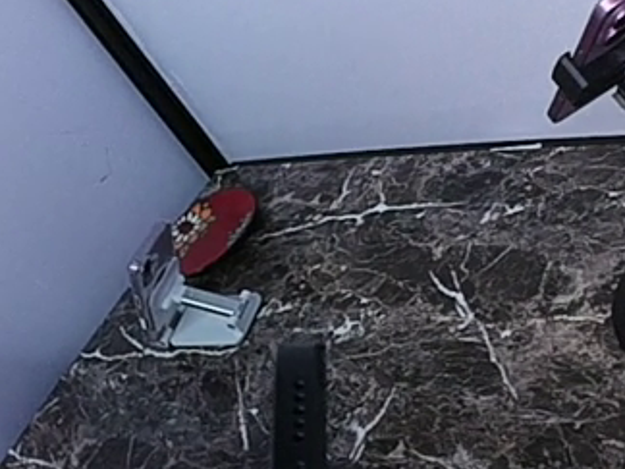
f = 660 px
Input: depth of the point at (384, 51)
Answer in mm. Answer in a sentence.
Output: The camera sees the point at (384, 51) at a depth of 693 mm.
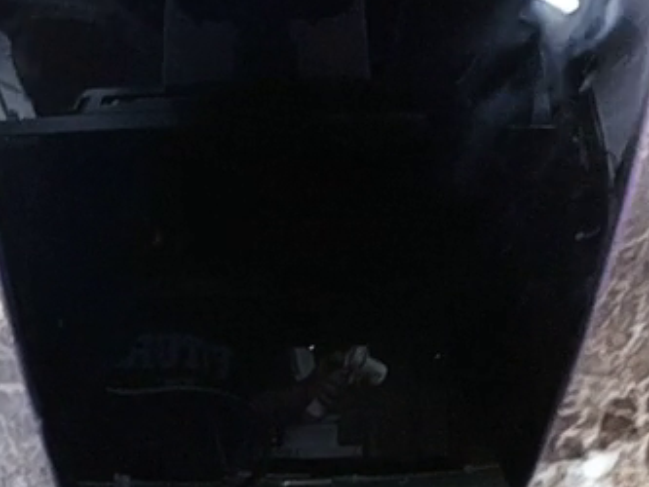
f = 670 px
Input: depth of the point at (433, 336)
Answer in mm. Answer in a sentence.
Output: The camera sees the point at (433, 336) at a depth of 81 mm.
